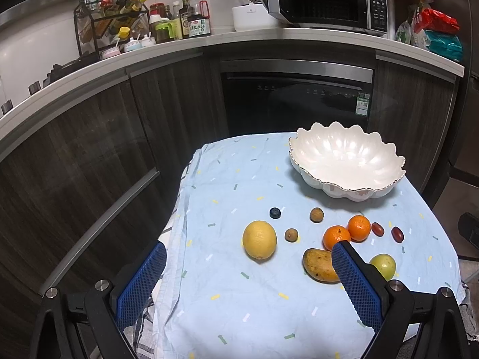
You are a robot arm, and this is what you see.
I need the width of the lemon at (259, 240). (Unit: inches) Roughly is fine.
about 2 inches
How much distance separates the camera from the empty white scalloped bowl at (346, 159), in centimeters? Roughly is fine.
about 50 centimeters
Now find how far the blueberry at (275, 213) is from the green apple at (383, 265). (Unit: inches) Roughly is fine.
about 9 inches
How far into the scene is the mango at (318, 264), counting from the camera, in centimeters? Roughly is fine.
about 27 centimeters
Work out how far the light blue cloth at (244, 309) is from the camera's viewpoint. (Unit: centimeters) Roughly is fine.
about 25 centimeters
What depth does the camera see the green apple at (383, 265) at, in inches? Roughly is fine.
about 9 inches
